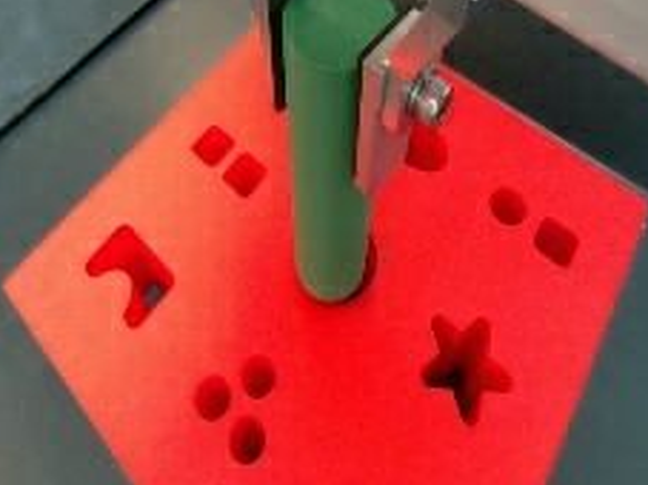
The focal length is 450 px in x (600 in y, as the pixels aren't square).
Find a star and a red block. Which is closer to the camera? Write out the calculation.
Star: at (463, 366), depth ≈ 21.5 cm
Red block: at (249, 412), depth ≈ 18.2 cm
Depths: 18.2 < 21.5
Answer: red block
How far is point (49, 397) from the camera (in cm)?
23.7
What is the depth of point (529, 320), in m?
0.195
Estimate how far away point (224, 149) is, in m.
0.256
